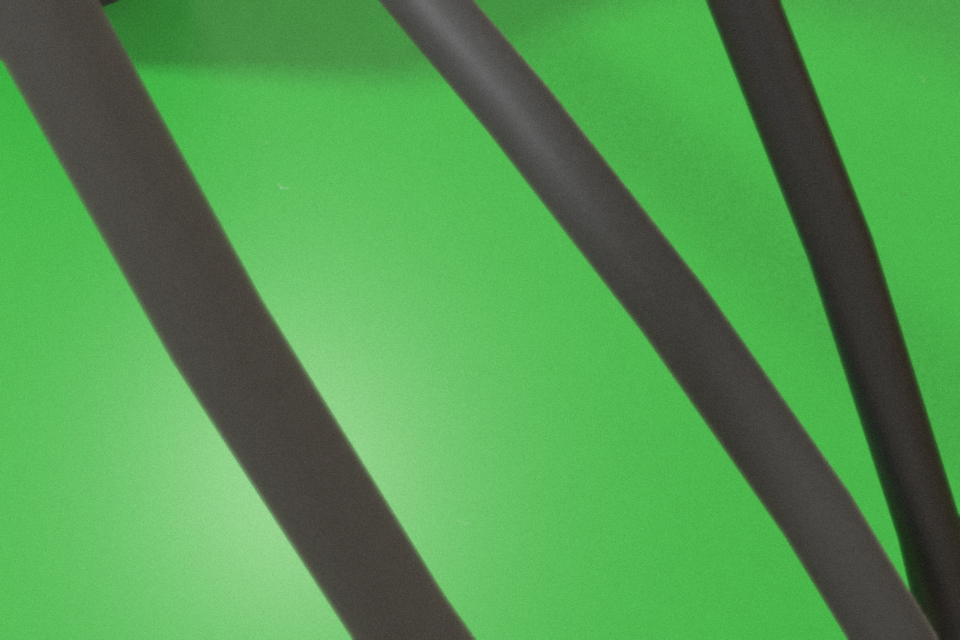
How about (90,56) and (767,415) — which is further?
(767,415)

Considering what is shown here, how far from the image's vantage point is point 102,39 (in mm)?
193

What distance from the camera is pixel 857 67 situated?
62.6cm

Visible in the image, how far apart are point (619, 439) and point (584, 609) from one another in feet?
0.161

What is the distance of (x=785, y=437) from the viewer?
0.772 ft

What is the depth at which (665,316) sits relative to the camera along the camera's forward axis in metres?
0.237

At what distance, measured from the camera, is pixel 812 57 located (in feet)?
2.063

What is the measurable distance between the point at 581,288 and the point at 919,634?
347 millimetres

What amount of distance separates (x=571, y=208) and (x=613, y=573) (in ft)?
0.974

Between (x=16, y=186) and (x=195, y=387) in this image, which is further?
(x=16, y=186)

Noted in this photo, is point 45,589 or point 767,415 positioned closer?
point 767,415

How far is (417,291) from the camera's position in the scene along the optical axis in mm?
580

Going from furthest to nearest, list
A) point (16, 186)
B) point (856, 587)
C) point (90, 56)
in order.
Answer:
point (16, 186) > point (856, 587) > point (90, 56)

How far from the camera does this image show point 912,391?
0.782 feet

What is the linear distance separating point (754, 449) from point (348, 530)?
5.0 centimetres

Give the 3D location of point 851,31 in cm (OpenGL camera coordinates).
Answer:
(10.6, 8.3, -63.5)

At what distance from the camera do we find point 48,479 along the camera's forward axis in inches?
21.50

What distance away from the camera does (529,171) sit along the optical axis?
244mm

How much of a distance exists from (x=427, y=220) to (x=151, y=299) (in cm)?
39.7

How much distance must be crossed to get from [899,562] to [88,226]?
0.230 meters

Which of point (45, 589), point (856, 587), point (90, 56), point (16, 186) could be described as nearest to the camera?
point (90, 56)

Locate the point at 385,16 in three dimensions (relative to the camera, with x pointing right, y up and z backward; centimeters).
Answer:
(-2.7, 8.8, -64.0)

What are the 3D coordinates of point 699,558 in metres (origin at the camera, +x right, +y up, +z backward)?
(0.053, -0.057, -0.531)
